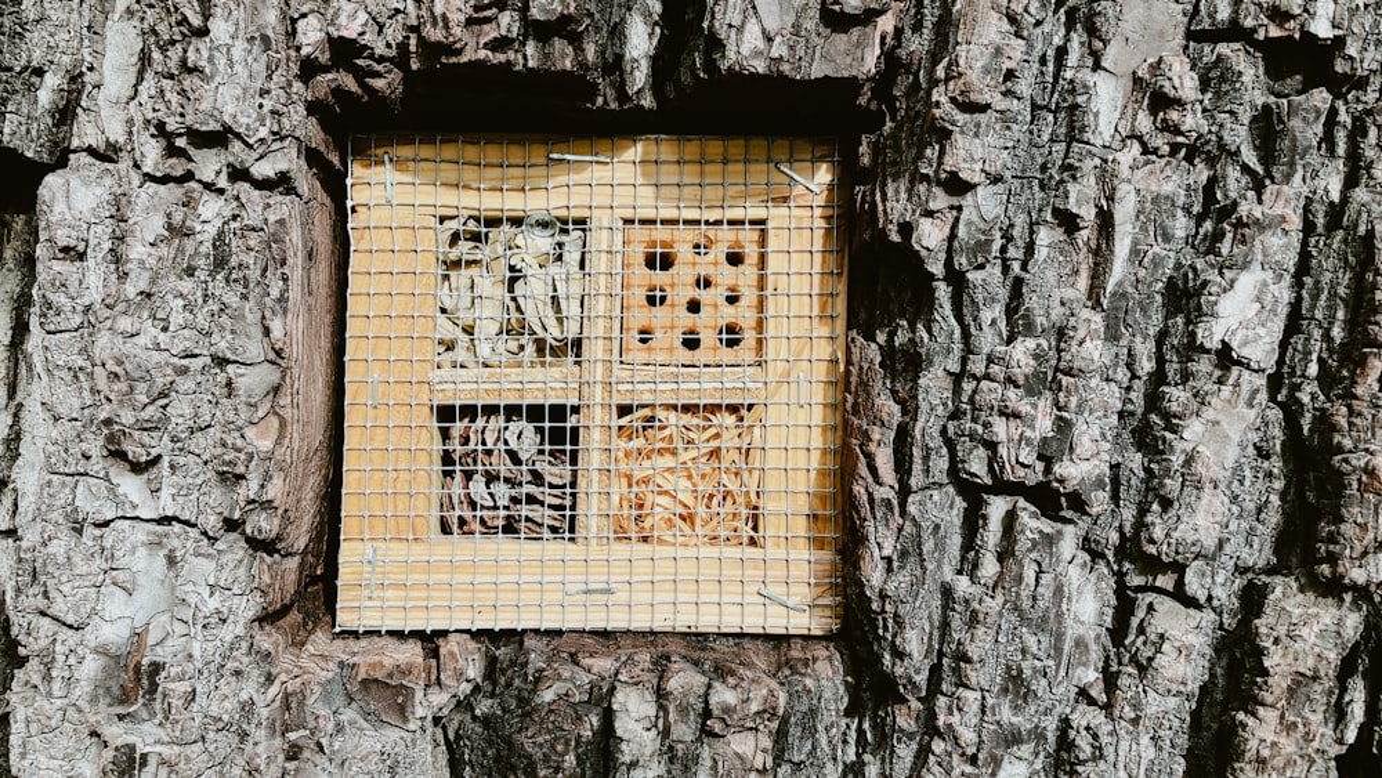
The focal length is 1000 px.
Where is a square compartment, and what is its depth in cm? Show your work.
Pixel: (509, 290)
Edges: (463, 369), (552, 216)
Span in pixels = sqrt((552 - 463)^2 + (369 - 216)^2) = 177 px
Physical span: about 5.8 cm
Distance from the camera = focal length * physical span / span in pixels = 1000 * 5.8 / 177 = 32.8 cm
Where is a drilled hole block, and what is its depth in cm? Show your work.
Pixel: (693, 296)
Edges: (623, 306), (763, 285)
Span in pixels = sqrt((763 - 623)^2 + (306 - 285)^2) = 142 px
Physical span: about 4.6 cm
Distance from the camera = focal length * physical span / span in pixels = 1000 * 4.6 / 142 = 32.4 cm
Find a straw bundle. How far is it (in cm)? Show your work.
Pixel: (688, 474)
Edges: (615, 495), (760, 456)
Span in pixels = sqrt((760 - 615)^2 + (495 - 456)^2) = 150 px
Physical span: about 4.9 cm
Distance from the camera = focal length * physical span / span in pixels = 1000 * 4.9 / 150 = 32.7 cm
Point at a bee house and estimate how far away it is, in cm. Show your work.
Pixel: (590, 384)
Edges: (342, 496), (843, 272)
Span in pixels = sqrt((843 - 342)^2 + (496 - 272)^2) = 549 px
Physical span: about 17.7 cm
Distance from the camera = focal length * physical span / span in pixels = 1000 * 17.7 / 549 = 32.2 cm
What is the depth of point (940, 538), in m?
0.300
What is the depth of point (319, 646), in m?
0.317
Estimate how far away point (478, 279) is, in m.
0.328
